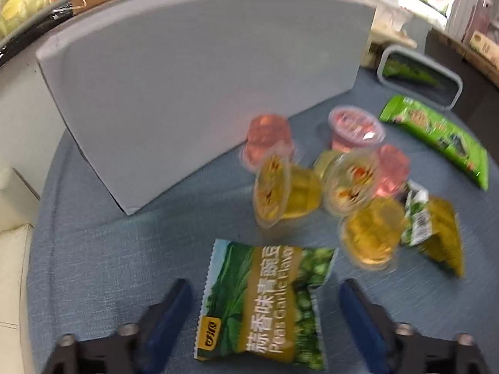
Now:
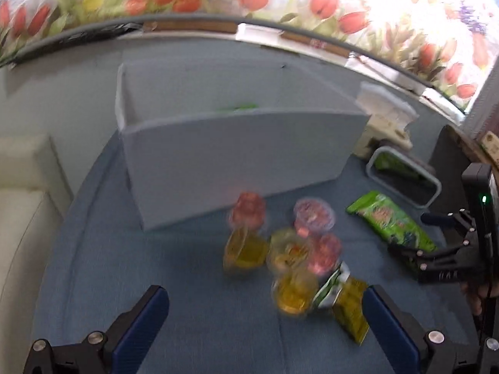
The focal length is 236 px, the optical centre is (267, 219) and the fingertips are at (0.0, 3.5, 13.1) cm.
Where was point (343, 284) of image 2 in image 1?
[427, 207]
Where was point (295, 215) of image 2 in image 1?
[333, 131]
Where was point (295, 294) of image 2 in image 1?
[377, 236]
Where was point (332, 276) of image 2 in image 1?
[408, 200]
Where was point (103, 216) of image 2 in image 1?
[72, 219]
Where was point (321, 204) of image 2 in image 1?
[358, 113]
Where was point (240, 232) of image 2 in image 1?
[274, 167]
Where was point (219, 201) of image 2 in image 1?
[221, 144]
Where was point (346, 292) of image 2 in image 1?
[435, 216]
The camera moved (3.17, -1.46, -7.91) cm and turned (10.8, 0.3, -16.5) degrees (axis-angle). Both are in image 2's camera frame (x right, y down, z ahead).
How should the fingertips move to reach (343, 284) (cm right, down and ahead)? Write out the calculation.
Same point in image 1: (427, 207)
Lens distortion: too large to triangulate
Depth by eye ~ 21.4 cm
Right of the camera ~ 7.4 cm
Down from the camera ~ 6.4 cm
From the fingertips = (right, down, depth) - fingertips = (7.4, 6.4, 21.4) - (0.0, 3.5, 13.1) = (7.4, 2.9, 8.3) cm
If I closed now, would that point be between the fingertips? no
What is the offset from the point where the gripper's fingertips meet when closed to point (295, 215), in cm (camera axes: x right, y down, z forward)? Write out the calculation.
Same point in image 1: (333, 131)
Lens distortion: too large to triangulate
Depth by eye ~ 24.8 cm
Right of the camera = (x - centre x) * depth / focal length = (295 - 267) * 24.8 / 236 = 2.9 cm
Down from the camera = (y - centre y) * depth / focal length = (215 - 219) * 24.8 / 236 = -0.4 cm
From the fingertips = (right, down, depth) - fingertips = (2.9, -0.4, 24.8) - (0.0, 3.5, 13.1) = (2.9, -3.9, 11.7) cm
If I closed now, would that point be between the fingertips? no
